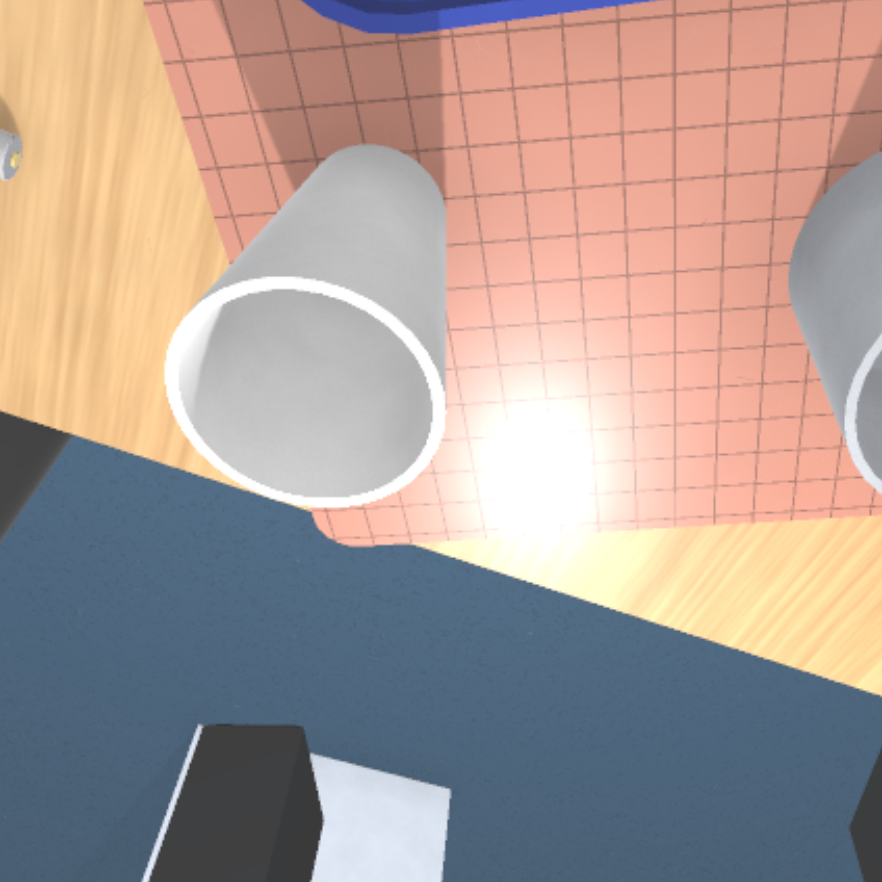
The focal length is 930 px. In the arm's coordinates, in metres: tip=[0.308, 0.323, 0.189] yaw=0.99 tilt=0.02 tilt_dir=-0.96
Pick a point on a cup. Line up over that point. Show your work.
Cup: pixel (319, 358)
Spot straight below the gripper: (572, 190)
Error right in the picture ≈ -0.075 m
Error up in the picture ≈ -0.033 m
Picture right, in the arm's axes = (cos(yaw), sin(yaw)) = (cos(0.99), sin(0.99)) = (0.549, 0.836)
Picture up, in the arm's axes = (-sin(yaw), cos(yaw)) = (-0.836, 0.549)
Move = error right × picture right + error up × picture up = -0.075 × (0.549, 0.836) + (-0.033) × (-0.836, 0.549) = (-0.014, -0.081) m
Goal = tip + move = (0.308, 0.323) + (-0.014, -0.081) = (0.294, 0.242) m
Distance to move = √((-0.014)² + (-0.081)²) = 0.082 m
Already lined up (within 0.02 m)? 0.082 ≥ 0.02, so no
